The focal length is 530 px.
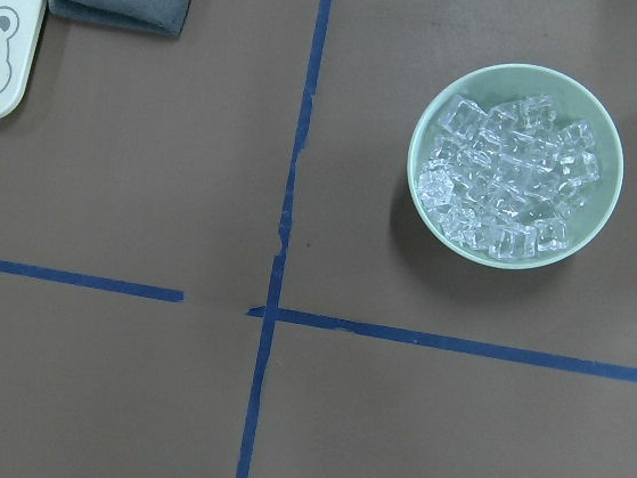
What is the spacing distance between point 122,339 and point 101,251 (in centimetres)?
7.4

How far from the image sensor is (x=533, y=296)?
38.9cm

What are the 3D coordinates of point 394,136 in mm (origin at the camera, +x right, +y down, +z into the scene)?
(60, -80, 414)

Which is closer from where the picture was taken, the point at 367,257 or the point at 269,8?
the point at 367,257

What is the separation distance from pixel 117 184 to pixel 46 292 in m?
0.11

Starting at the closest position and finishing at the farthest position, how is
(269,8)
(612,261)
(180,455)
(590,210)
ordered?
1. (590,210)
2. (612,261)
3. (180,455)
4. (269,8)

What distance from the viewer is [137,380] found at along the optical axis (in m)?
0.42

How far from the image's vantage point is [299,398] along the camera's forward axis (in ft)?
1.32

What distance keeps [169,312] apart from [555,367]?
298mm

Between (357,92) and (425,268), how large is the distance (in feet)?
0.49

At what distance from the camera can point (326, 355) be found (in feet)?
1.33

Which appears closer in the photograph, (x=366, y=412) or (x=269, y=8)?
(x=366, y=412)

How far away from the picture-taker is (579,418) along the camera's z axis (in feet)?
1.24

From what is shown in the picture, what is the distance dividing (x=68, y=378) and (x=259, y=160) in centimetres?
23.5

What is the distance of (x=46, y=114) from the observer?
0.45 metres

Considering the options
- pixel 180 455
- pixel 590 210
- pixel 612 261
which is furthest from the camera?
pixel 180 455

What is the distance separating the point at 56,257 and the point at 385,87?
0.30 m

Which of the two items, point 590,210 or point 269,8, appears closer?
point 590,210

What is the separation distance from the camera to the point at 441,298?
1.303 ft

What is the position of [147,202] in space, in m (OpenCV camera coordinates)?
(-0.140, -0.030, 0.435)

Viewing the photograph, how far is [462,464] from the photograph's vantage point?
384 mm

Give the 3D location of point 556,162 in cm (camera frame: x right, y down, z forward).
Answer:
(16.4, -5.2, 36.2)

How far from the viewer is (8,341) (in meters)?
0.44
